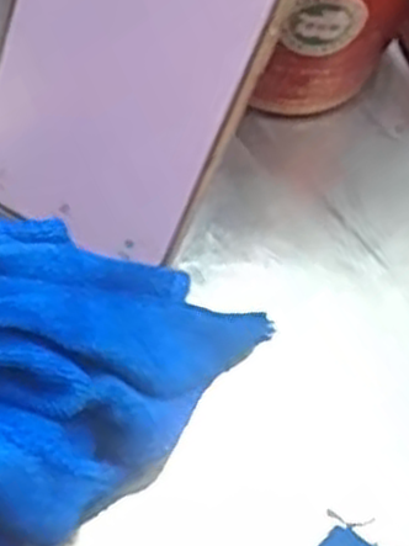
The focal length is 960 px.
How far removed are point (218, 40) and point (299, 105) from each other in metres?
0.089

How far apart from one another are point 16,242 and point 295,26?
0.109 metres

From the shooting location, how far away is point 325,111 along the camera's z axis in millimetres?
349

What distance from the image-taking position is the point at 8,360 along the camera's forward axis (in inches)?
9.75

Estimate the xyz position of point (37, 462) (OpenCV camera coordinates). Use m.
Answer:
(-0.042, 0.048, 0.241)

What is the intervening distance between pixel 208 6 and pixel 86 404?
111 mm

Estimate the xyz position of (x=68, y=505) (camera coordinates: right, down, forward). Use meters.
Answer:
(-0.035, 0.060, 0.247)

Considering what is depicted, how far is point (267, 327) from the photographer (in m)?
0.303

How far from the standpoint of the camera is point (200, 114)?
0.268 metres

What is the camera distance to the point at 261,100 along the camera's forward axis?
0.329 m

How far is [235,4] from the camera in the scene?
249 millimetres

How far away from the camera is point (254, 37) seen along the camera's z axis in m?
0.252

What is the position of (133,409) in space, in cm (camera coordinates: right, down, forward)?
(-2.0, 3.8, 26.6)

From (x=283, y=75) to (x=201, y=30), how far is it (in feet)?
0.235

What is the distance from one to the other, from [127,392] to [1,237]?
0.194ft

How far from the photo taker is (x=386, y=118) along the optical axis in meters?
0.353

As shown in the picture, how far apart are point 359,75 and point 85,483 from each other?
0.175 meters

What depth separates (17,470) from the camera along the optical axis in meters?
0.237
